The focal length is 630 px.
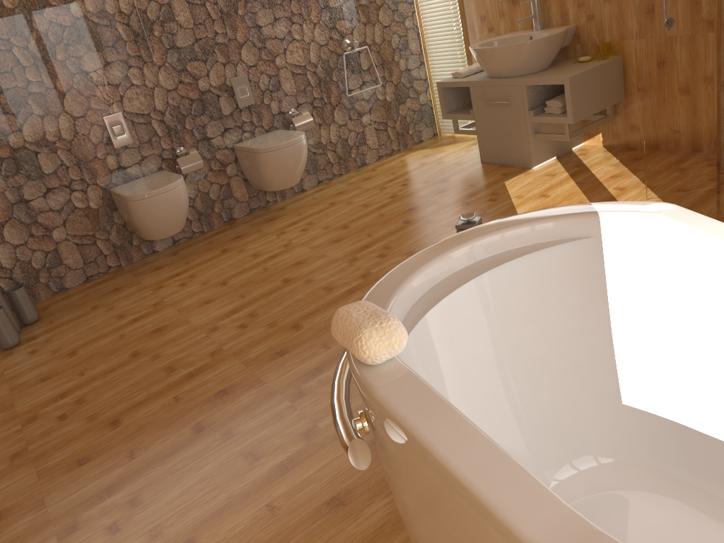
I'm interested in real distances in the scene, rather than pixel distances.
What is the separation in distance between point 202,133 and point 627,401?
3.41 meters

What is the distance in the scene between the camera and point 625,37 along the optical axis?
3.69 meters

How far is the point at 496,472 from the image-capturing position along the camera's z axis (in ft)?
2.90

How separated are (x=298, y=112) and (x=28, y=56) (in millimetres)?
1718

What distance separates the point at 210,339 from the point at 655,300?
2000 millimetres

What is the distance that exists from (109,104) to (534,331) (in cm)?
324

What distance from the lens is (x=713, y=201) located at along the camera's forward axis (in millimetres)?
2987

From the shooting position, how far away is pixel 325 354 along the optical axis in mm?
2527

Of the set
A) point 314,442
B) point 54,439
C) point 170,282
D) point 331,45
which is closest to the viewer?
point 314,442

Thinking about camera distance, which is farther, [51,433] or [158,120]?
[158,120]

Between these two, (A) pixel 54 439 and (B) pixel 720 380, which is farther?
(A) pixel 54 439

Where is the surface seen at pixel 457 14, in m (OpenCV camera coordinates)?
(0.71, -1.93, 4.71)

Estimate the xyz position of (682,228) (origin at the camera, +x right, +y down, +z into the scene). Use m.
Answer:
(0.68, -0.09, 1.34)

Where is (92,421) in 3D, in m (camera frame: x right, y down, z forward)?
(-1.06, 0.59, 2.47)

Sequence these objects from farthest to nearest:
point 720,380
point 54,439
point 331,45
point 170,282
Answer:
point 331,45, point 170,282, point 54,439, point 720,380

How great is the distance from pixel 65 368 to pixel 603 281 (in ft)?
8.20

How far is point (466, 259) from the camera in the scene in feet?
4.85

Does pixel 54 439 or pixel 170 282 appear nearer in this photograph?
pixel 54 439

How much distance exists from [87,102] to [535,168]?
2.80 meters

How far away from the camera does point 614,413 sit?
5.15 ft

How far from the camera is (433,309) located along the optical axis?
1.43 meters

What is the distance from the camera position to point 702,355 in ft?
4.61

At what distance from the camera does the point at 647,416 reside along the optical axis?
5.04 ft
